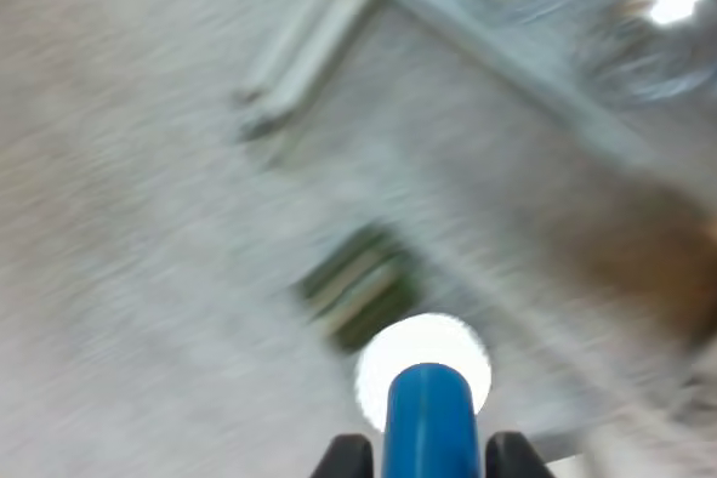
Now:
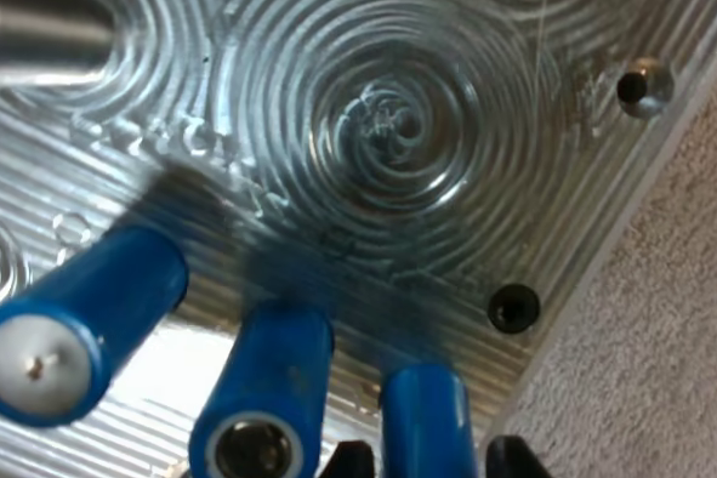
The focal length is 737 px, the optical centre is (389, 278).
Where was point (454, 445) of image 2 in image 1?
moved
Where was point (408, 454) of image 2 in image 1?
moved
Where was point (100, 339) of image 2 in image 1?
out of view
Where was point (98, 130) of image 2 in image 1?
out of view
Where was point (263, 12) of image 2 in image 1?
out of view
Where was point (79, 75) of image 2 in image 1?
out of view
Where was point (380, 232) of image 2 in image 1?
out of view
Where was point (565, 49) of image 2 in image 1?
out of view
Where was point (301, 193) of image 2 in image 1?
out of view
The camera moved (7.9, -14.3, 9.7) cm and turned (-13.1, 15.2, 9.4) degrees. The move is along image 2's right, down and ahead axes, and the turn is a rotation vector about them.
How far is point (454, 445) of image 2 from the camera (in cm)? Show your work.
In image 1: it moved, so can't triangulate
Estimated depth ≈ 12.0 cm
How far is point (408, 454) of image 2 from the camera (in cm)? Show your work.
In image 1: it moved, so can't triangulate
Estimated depth ≈ 11.9 cm
